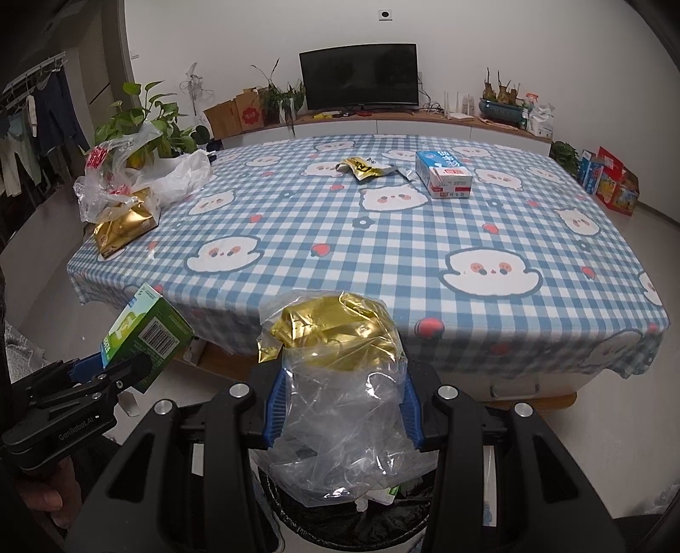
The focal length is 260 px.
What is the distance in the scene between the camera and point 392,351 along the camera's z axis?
0.304ft

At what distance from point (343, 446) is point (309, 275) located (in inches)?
8.34

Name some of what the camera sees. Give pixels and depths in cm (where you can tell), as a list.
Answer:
- yellow wrapper [368, 168]: 42.9 cm
- checked tablecloth [383, 238]: 31.3 cm
- potted plant [137, 122]
- blue-white carton [444, 175]: 34.4 cm
- plastic bag [106, 186]
- bin [361, 525]

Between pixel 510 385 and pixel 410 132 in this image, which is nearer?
pixel 510 385

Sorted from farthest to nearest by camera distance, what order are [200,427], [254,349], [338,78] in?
[338,78]
[254,349]
[200,427]

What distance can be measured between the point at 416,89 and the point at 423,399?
1735 millimetres

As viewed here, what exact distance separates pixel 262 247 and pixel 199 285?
96mm

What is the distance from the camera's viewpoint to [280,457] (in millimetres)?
79

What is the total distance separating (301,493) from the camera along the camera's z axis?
7.5cm

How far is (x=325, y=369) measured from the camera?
87 millimetres

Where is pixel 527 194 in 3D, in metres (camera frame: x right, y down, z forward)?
(0.328, -0.151, 0.377)

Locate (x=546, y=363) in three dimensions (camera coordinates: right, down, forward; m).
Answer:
(0.234, 0.101, 0.229)

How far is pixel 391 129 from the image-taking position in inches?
53.89

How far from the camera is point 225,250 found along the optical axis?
33.3 centimetres

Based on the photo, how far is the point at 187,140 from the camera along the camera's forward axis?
609 mm

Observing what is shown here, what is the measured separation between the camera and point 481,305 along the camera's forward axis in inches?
9.00

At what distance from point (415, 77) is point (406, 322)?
1.627m

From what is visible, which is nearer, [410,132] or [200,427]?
[200,427]
